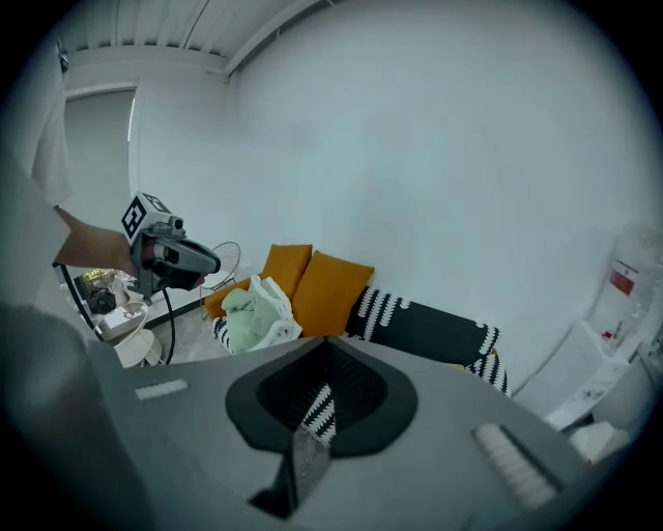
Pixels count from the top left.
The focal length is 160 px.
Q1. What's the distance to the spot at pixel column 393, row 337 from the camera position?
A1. About 34.8 in.

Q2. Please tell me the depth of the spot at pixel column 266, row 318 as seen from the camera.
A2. Roughly 35.2 in.

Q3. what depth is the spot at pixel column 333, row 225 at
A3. Looks like 39.5 in.

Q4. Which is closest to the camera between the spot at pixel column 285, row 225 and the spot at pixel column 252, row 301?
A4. Pretty sure it's the spot at pixel column 252, row 301.

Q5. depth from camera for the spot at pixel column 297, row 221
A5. It's roughly 45.7 in from the lens.

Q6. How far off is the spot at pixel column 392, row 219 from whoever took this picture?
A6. The camera is 31.5 in from the spot at pixel column 392, row 219.

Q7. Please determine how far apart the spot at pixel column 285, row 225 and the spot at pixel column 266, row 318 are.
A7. The distance is about 29.3 in.

